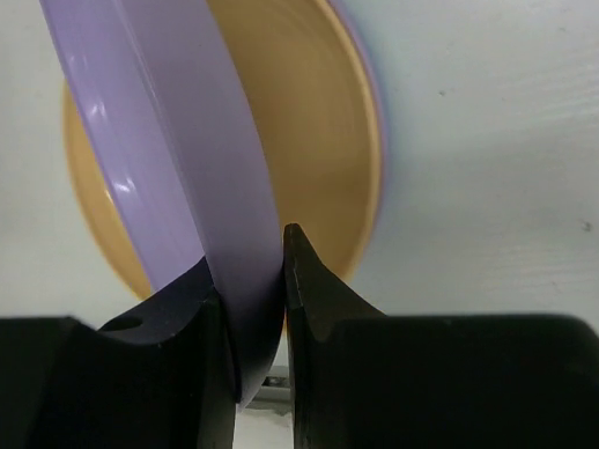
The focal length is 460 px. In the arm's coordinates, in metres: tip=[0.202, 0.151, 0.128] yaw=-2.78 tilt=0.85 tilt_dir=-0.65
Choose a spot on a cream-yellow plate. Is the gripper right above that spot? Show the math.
Cream-yellow plate: at (296, 54)
Spot straight below the gripper: (345, 194)
Offset right in the image ≈ -0.024 m
Offset up in the image ≈ 0.061 m
Image right, in the arm's axes = (cos(yaw), sin(yaw)) = (cos(-2.78), sin(-2.78)) = (-0.935, -0.354)
Image up, in the arm's axes = (-sin(yaw), cos(yaw)) = (0.354, -0.935)
Move = offset right × image right + offset up × image up = -0.024 × (-0.935, -0.354) + 0.061 × (0.354, -0.935) = (0.044, -0.049) m
Target = tip + move = (0.202, 0.151) + (0.044, -0.049) = (0.246, 0.102) m
Length of the move = √(0.044² + (-0.049)²) = 0.066 m
Lined up (within 0.02 m)? 0.066 ≥ 0.02, so no
